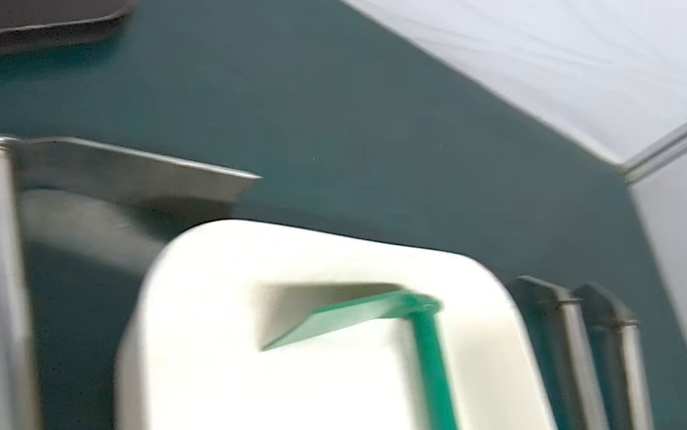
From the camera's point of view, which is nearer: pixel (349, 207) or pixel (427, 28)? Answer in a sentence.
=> Of pixel (349, 207) and pixel (427, 28), nearest the camera position is pixel (349, 207).
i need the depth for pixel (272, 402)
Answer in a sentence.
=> In this image, the depth of pixel (272, 402) is roughly 28.5 cm.
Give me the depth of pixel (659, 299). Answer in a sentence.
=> The photo places pixel (659, 299) at a depth of 65.8 cm.
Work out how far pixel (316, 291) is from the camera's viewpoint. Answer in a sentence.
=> Pixel (316, 291) has a depth from the camera of 30.1 cm.
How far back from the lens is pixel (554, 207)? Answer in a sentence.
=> Pixel (554, 207) lies at roughly 60.8 cm from the camera.
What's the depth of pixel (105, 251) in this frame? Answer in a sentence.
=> The z-distance from the camera to pixel (105, 251) is 28.5 cm.
